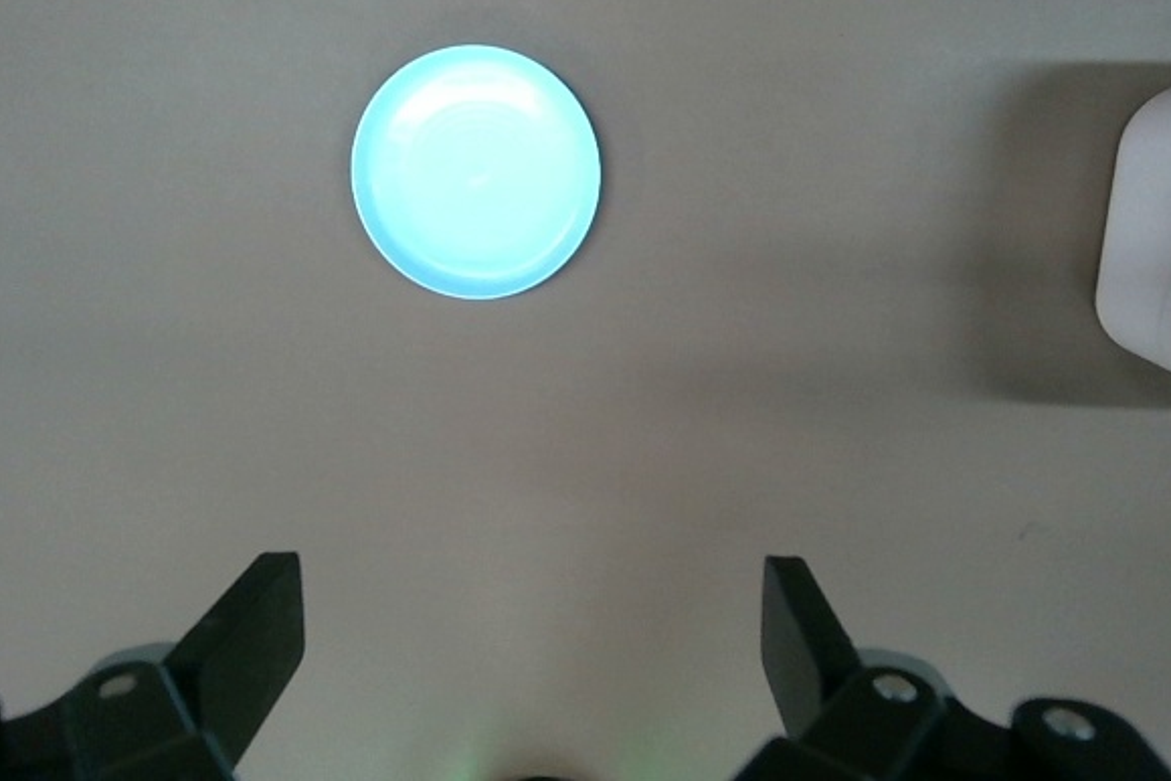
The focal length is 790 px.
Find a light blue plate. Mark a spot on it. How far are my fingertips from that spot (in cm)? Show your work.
Where the fingertips would meet: at (531, 600), depth: about 16.4 cm
Light blue plate: at (478, 164), depth: about 59.1 cm
Forward = object depth - fingertip depth = 59.1 - 16.4 = 42.7 cm
Right of the fingertips: about -6.7 cm
Down from the fingertips: about -16.7 cm
Distance = sqrt(forward^2 + right^2 + down^2) = sqrt(42.7^2 + (-6.7)^2 + (-16.7)^2) = 46.3 cm
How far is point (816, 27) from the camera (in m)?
0.57
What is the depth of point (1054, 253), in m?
0.59
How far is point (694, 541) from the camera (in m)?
0.65
